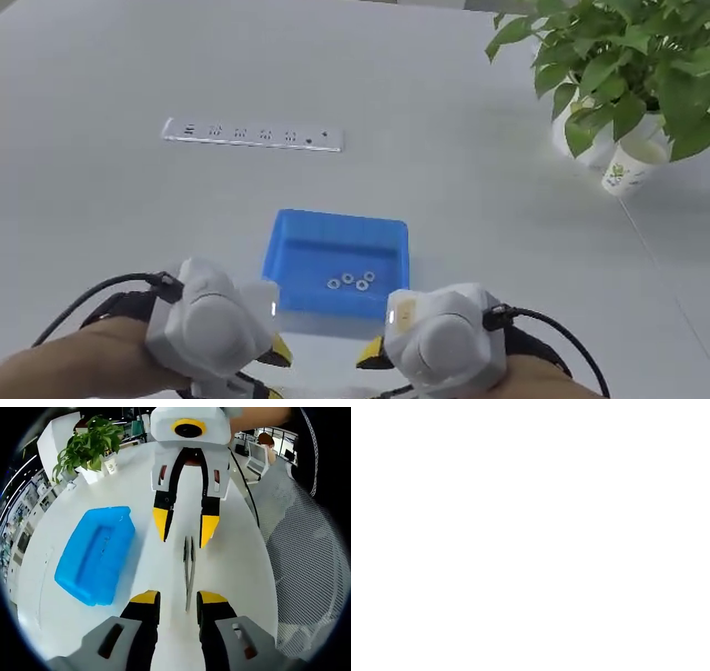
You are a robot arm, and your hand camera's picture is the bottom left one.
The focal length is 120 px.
Q: Estimate depth: the tweezers seen at (187, 591). (in cm)
A: 15.2
Q: Depth of the container seen at (96, 552) from the viewer (cm)?
A: 19.1
Q: Camera-to-surface at (190, 628) range (cm)?
A: 12.0
Q: Say how far the container seen at (96, 552) is from the surface at (86, 504). (in cm)
A: 25.5
Q: nearer the camera? the surface at (91, 485) or the surface at (114, 610)
A: surface at (114, 610)
Q: Which is further into the scene, the surface at (86, 504) or the surface at (85, 557)?
A: surface at (86, 504)
Q: Given the surface at (225, 489) and the surface at (144, 537), return the one closer to the camera.
A: surface at (225, 489)
